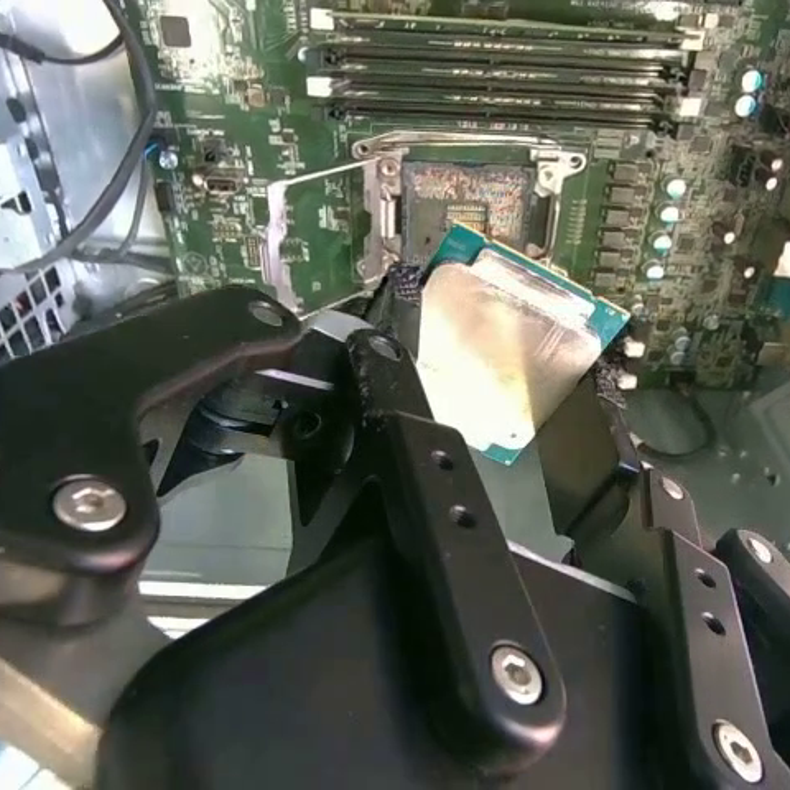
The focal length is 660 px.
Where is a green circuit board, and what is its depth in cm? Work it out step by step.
Location: (548, 124)
Edge pixels: (157, 194), (780, 194)
Size in the image = 780 - 157 = 623 px
Real size ~ 28.2 cm
Depth = focal length * real size / size in the image = 660 * 28.2 / 623 = 29.9 cm
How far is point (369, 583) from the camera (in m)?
0.072
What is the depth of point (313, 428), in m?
0.109
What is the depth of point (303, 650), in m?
0.062
